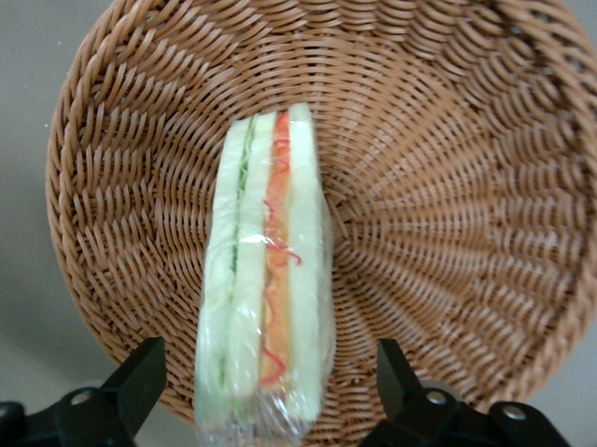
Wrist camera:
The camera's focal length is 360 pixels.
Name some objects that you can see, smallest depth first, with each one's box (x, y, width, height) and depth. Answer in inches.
1. wrapped sandwich: [195, 103, 140, 342]; 5.4 in
2. brown wicker basket: [48, 0, 549, 445]; 8.0 in

